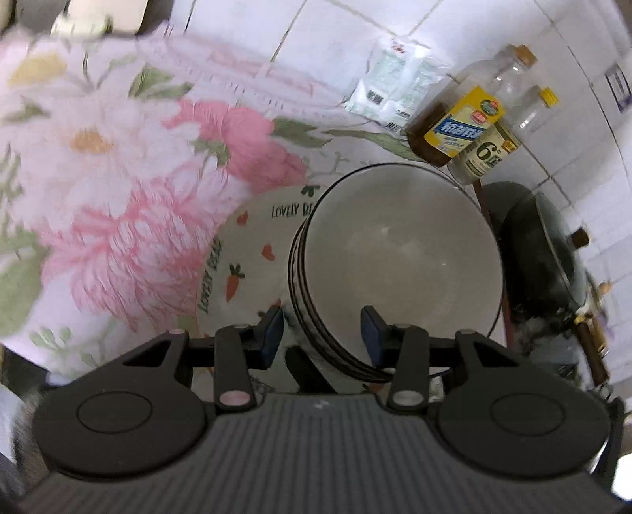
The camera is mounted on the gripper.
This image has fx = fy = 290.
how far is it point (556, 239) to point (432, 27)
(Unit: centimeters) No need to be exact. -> 40
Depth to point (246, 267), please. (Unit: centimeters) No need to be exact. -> 20
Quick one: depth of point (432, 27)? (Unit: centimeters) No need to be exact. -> 31
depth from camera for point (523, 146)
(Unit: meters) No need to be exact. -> 0.45
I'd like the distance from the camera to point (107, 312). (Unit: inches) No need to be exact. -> 6
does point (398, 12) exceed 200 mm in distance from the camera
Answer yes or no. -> yes
